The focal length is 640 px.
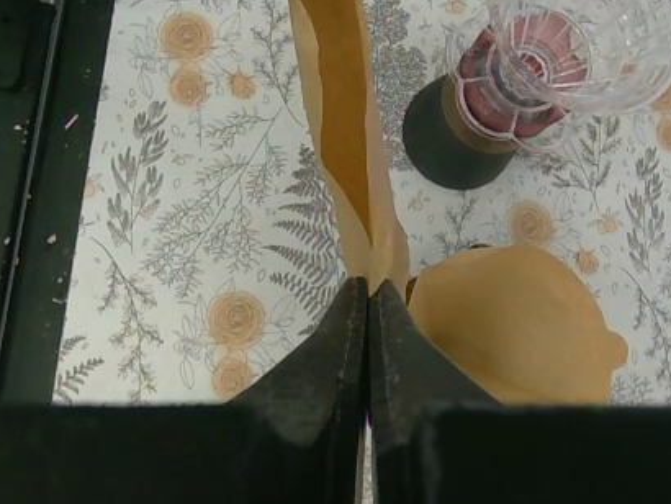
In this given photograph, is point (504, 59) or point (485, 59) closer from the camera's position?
point (504, 59)

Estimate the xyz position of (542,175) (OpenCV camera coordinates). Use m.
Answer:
(0.169, -0.062, 0.510)

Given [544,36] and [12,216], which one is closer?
[544,36]

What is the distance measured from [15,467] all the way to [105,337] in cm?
43.8

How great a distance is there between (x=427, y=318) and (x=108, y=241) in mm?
240

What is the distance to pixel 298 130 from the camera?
0.49 metres

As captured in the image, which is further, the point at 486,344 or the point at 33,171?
the point at 33,171

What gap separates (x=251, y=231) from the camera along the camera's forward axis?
0.47 m

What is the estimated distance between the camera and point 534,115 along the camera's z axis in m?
0.36

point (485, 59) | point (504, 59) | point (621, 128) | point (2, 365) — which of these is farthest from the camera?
point (621, 128)

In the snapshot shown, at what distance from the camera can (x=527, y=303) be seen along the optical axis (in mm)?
334

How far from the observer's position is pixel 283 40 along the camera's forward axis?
49.4 centimetres

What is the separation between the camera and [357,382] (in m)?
0.09

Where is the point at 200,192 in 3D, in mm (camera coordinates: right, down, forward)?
(-97, -44, 468)

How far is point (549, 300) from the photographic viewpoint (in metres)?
0.33

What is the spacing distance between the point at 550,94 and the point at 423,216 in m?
0.20

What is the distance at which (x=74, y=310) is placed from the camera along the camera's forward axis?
0.45 meters

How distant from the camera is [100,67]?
477 mm

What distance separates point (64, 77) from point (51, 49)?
0.02 meters

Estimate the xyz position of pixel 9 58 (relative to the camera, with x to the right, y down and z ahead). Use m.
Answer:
(-0.229, -0.136, 0.452)

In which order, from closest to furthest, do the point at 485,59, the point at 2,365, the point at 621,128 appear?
the point at 485,59 < the point at 2,365 < the point at 621,128

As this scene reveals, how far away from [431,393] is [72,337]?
1.342 ft

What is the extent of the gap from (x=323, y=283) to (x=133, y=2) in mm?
255
